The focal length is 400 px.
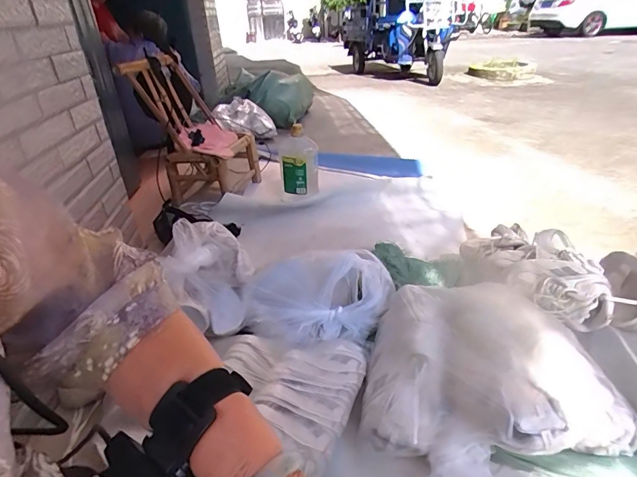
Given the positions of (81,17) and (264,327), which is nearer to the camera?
(264,327)

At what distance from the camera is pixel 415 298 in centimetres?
88.8

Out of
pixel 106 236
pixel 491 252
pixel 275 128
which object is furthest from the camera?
pixel 275 128

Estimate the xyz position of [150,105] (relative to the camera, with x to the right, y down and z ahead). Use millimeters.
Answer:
(-686, -544, 1647)

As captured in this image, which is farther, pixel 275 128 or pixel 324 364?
pixel 275 128

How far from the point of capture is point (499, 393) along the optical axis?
671 millimetres

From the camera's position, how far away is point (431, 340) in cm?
78.4

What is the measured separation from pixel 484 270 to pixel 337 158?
135.0 cm

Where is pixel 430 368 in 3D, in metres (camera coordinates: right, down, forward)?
(0.209, 0.243, 0.754)

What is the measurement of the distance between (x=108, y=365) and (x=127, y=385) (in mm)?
18

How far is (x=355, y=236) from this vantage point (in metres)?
1.527

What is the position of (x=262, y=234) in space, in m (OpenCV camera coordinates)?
(-0.231, -0.018, 1.668)

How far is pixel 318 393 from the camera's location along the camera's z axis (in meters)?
0.728

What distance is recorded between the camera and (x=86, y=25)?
1.715 meters

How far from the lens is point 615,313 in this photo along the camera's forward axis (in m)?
0.863

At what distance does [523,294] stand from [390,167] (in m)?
1.315

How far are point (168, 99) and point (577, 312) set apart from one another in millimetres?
1720

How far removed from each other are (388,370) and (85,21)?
1846 millimetres

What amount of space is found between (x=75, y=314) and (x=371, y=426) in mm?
633

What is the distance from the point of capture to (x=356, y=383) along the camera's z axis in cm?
81.2

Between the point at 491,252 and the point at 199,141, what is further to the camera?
the point at 199,141

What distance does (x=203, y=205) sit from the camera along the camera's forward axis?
5.783ft

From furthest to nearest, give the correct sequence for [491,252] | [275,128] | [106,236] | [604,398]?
[275,128]
[491,252]
[604,398]
[106,236]
